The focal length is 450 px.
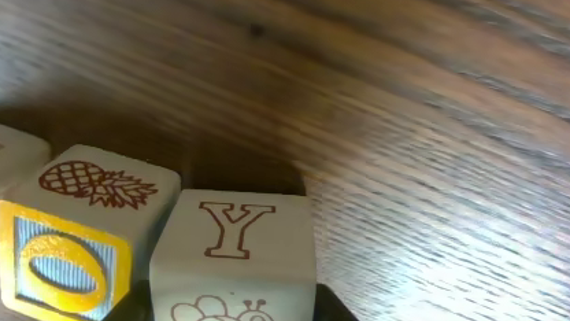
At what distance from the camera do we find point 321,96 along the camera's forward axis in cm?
10.1

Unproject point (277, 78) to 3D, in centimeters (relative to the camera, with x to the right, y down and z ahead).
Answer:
(-0.2, -1.8, 10.0)

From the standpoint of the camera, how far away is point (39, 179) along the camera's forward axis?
3.71 inches

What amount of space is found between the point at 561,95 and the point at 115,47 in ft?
0.317

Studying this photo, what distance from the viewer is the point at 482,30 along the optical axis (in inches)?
3.64

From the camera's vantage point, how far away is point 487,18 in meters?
0.092

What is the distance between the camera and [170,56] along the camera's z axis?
100mm

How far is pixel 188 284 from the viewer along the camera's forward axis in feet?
0.265

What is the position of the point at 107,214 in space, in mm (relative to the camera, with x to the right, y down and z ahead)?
(-37, 11, 90)

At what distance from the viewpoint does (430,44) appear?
94mm

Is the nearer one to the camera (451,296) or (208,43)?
(208,43)

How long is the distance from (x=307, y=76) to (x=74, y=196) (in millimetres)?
57

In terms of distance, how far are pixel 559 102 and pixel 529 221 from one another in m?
0.028

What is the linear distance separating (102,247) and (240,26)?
2.16 inches

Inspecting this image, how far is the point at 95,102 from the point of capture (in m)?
0.106

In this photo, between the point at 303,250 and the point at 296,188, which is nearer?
the point at 303,250
